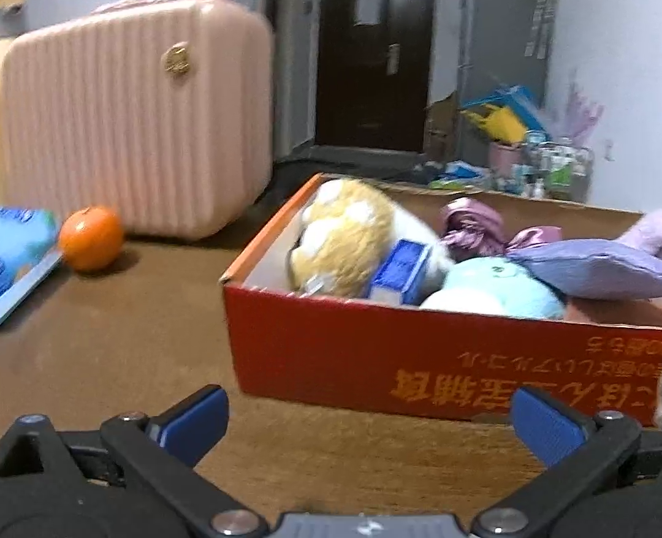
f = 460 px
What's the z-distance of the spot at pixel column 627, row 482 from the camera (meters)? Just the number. 0.077
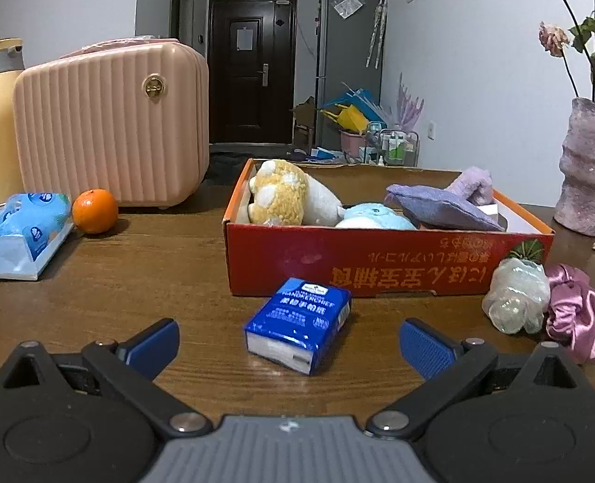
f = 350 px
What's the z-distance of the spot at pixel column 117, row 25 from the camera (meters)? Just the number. 2.018
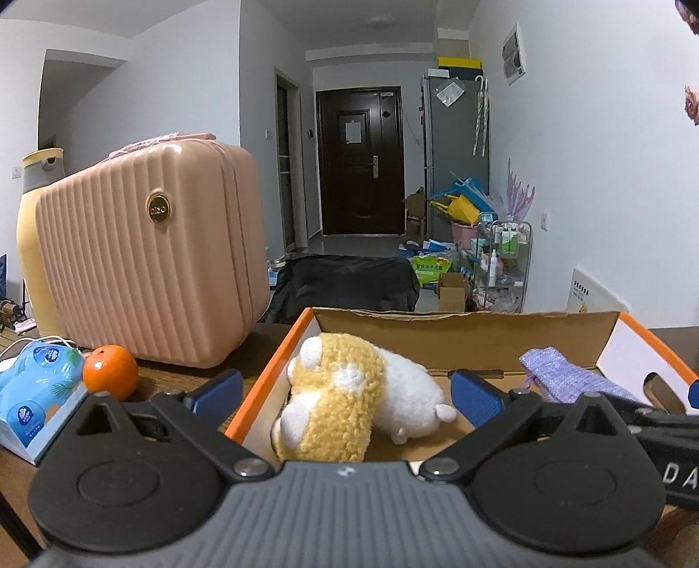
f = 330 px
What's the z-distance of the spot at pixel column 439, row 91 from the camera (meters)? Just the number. 2.296
